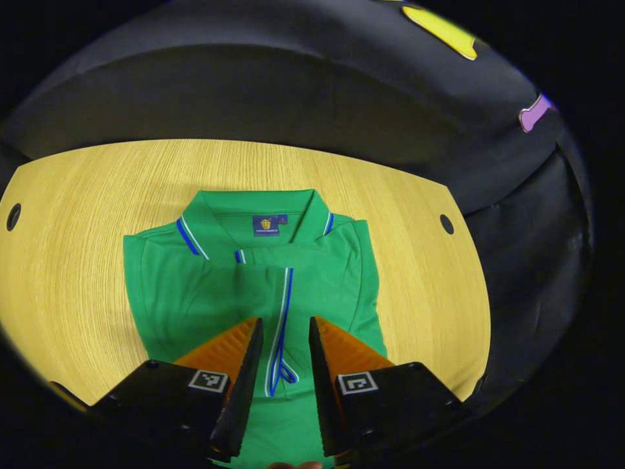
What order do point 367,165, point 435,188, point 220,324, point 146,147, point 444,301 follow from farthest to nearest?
point 435,188 → point 367,165 → point 444,301 → point 146,147 → point 220,324

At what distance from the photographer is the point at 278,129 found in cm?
25.0

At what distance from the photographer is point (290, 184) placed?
0.817ft

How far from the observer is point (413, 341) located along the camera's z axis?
0.221m

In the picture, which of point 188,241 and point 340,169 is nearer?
point 188,241

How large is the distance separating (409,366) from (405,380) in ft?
0.039

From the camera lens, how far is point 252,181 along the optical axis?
0.757 ft

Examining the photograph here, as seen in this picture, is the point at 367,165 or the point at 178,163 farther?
the point at 367,165

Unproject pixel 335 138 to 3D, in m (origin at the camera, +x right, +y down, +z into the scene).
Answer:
(0.039, -0.169, 0.292)

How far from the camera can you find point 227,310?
15.9 cm

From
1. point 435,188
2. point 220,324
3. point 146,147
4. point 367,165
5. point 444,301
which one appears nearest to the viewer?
point 220,324

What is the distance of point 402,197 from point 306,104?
22.6cm

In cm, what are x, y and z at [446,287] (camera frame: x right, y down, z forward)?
(22.5, 9.7, 28.6)

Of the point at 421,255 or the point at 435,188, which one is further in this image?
the point at 435,188

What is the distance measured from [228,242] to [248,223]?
3.1 cm

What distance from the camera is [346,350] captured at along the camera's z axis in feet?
0.310

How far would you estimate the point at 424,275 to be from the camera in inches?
10.81

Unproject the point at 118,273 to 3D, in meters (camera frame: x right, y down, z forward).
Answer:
(-0.185, 0.043, 0.131)

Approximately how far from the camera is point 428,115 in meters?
0.233

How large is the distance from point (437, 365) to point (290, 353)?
0.248m

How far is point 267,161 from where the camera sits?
252 millimetres

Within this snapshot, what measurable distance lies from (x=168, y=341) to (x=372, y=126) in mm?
385

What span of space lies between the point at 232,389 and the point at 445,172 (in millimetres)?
544
